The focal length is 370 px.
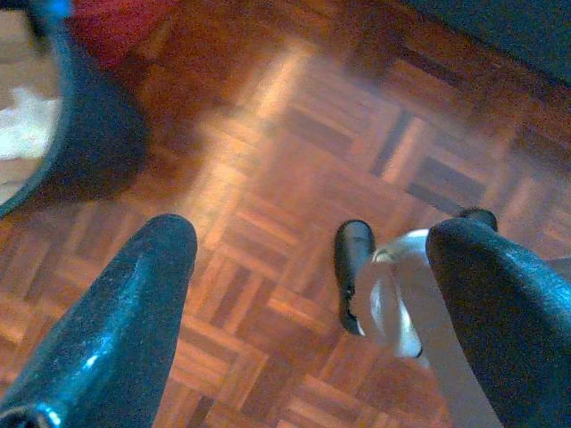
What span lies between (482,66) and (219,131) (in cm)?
47.1

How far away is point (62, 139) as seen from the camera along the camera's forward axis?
35.6cm

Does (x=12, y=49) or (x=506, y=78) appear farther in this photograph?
(x=506, y=78)

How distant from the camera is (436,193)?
0.633 m

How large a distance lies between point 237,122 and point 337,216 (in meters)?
0.242

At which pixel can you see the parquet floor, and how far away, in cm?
(268, 134), 63.4 cm

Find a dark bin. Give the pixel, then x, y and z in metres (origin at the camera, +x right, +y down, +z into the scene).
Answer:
(62,124), at (-0.221, -0.089, 0.353)

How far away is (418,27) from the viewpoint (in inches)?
24.15

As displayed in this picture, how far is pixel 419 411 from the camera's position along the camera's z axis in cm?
65.4

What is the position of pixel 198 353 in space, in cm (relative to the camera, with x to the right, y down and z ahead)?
(-16.3, 25.8, 66.1)

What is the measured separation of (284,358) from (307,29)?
58.6 centimetres

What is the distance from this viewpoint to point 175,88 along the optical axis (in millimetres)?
634

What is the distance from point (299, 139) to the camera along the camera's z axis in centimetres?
63.3

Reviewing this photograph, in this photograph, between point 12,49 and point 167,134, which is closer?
point 12,49

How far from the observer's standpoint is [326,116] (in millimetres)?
629

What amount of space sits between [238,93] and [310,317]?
0.421 m

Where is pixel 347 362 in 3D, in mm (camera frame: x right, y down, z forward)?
(110, 270, 651)

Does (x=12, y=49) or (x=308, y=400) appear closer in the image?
(x=12, y=49)

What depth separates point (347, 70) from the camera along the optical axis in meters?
0.623
